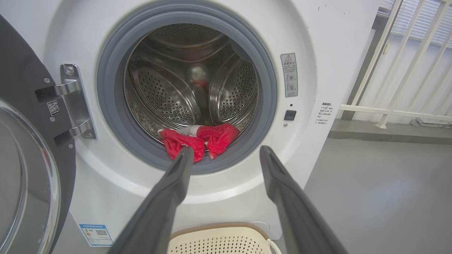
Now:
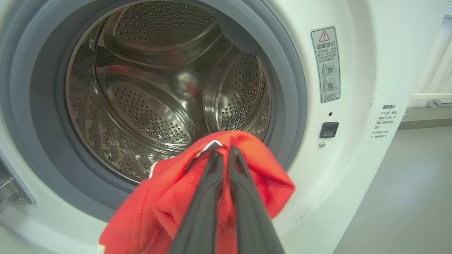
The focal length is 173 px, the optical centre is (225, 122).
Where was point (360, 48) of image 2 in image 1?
[308, 67]
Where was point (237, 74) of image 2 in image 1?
[238, 73]
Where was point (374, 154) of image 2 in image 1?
[318, 135]
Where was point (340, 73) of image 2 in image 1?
[297, 80]
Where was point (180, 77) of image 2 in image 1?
[193, 70]
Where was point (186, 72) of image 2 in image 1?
[198, 66]
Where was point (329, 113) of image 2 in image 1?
[291, 104]
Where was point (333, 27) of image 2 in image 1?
[294, 53]
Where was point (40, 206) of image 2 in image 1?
[100, 142]
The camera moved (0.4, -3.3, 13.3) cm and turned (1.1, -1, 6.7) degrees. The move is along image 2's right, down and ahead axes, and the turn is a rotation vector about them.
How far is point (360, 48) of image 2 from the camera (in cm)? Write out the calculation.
Same point in image 1: (308, 67)
Lens distortion: small
With the camera's turn undone = (308, 67) rotated by (-1.1, 1, -6.7) degrees = (304, 61)
Disparity in x = 304 - 360 = -56 px
Pixels from centre = 304 - 225 = 79 px
Depth = (focal length * move right - pixels from centre * move ahead) / disparity = (173 * 0.4 - 79 * 13.3) / (-56) = (69.2 - 1050.7) / (-56) = -981.5 / (-56) = 17.5 cm
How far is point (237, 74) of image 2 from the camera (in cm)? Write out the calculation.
Same point in image 1: (238, 73)
Lens distortion: small
With the camera's turn undone = (238, 73) rotated by (-1.1, 1, -6.7) degrees = (235, 75)
Disparity in x = 235 - 237 = -2 px, too small to triangulate
Estimated depth ~ 51.2 cm
